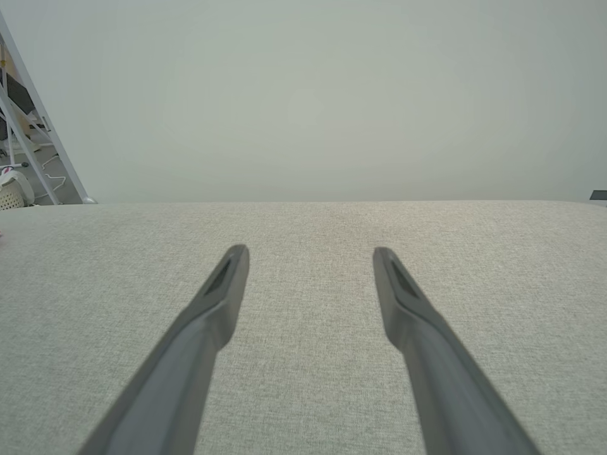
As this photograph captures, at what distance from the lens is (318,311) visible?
0.248 meters

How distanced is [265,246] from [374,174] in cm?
32.3

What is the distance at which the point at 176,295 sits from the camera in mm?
269

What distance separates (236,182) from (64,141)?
41.3 centimetres

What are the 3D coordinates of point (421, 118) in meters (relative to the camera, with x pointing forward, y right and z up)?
(0.504, 0.190, 0.177)

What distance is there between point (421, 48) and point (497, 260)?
331mm

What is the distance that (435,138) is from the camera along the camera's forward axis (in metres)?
0.517

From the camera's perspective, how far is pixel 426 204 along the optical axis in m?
0.388

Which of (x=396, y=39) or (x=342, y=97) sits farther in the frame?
(x=342, y=97)

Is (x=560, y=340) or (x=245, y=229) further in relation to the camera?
(x=245, y=229)

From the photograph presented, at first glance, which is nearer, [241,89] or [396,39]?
[396,39]

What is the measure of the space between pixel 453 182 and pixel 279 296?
0.431 metres

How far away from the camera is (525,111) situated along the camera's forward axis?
0.469 metres

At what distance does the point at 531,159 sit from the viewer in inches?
19.99

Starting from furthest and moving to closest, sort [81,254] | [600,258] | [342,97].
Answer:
[342,97] > [81,254] > [600,258]

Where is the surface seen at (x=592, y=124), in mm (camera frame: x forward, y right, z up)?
(461, 438, 157)

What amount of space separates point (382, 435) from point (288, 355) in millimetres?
75

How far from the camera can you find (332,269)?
290mm

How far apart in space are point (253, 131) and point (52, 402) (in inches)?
19.04

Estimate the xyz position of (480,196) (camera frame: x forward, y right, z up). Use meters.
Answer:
(0.560, 0.318, 0.055)

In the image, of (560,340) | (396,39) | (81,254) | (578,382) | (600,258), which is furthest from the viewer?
(396,39)

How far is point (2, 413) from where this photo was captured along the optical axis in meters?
0.193

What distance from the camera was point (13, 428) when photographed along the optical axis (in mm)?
185
